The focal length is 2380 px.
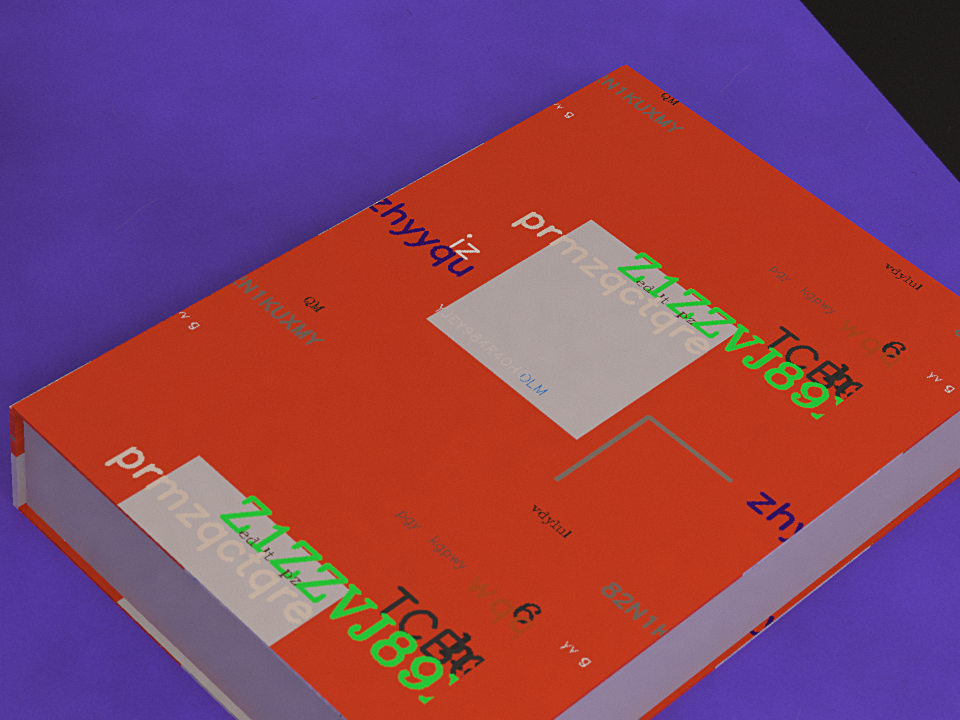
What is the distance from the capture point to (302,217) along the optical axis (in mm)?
625

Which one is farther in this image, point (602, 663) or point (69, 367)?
point (69, 367)

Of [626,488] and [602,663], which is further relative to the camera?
[626,488]

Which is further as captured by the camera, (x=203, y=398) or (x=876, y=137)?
(x=876, y=137)

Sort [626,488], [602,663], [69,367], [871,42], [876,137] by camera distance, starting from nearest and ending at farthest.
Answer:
[602,663] < [626,488] < [69,367] < [876,137] < [871,42]

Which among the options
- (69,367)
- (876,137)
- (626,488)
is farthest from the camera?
(876,137)

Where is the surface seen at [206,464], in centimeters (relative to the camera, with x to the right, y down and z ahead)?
(-5.9, 2.3, 51.5)

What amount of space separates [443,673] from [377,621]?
18 millimetres

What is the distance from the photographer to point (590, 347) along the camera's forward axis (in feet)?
1.82

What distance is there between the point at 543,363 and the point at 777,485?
61 millimetres

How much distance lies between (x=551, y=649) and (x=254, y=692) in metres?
0.06

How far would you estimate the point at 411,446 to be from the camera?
0.53m

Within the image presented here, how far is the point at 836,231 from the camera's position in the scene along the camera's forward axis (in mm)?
593

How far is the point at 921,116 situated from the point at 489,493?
1.28m

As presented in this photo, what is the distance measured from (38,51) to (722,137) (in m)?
0.19

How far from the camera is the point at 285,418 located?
20.77 inches

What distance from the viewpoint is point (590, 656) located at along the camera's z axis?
490 mm

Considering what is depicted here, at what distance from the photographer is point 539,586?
50.2 centimetres

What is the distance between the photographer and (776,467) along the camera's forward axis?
0.53 meters

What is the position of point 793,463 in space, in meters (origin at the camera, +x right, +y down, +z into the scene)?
(0.070, 0.023, 0.535)

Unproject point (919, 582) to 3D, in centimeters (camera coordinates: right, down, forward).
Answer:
(10.3, 5.2, 55.9)

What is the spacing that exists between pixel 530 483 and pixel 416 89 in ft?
0.59

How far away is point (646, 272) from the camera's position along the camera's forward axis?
57.4cm
